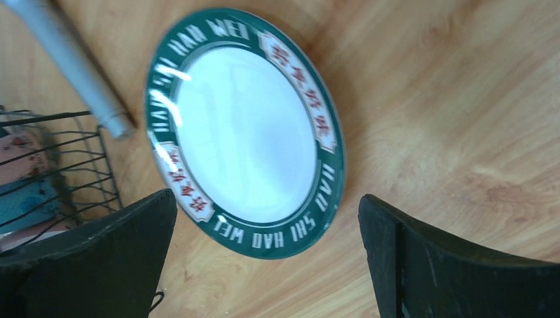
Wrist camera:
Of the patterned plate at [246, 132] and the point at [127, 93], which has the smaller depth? the patterned plate at [246, 132]
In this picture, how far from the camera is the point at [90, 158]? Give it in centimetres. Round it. 43 cm
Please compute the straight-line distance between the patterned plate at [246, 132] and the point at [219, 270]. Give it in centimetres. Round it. 19 cm
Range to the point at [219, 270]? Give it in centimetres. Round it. 35 cm
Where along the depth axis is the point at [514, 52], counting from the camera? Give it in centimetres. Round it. 15 cm
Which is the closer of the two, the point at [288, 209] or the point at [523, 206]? the point at [523, 206]
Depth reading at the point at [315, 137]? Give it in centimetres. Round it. 21 cm
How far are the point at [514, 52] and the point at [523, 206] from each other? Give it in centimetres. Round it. 8 cm
